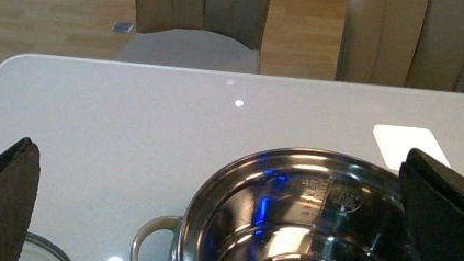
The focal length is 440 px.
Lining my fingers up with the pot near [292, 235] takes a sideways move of 10 centimeters right.
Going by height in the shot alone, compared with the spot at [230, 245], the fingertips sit higher.
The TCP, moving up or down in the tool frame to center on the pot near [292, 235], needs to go 28 centimeters down.
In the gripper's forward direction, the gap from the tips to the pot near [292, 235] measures 20 centimeters.
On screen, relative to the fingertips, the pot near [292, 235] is lower.
